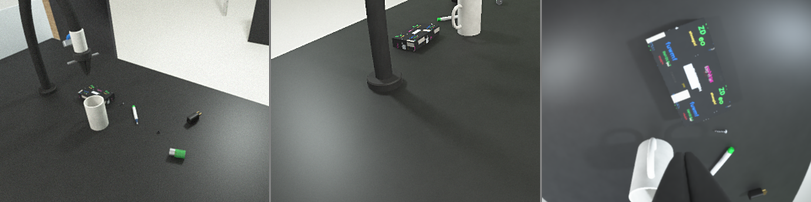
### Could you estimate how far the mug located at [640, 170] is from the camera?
I'd say 23.5 cm.

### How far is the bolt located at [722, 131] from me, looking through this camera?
30.2 cm, roughly.

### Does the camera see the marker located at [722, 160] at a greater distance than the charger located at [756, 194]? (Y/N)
N

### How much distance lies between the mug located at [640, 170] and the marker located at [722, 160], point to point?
Somewhere around 18.6 cm.

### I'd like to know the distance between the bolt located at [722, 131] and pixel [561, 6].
37.2 cm

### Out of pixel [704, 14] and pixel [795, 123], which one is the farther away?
Pixel [795, 123], it's more distant.

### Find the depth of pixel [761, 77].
26.4 cm from the camera.

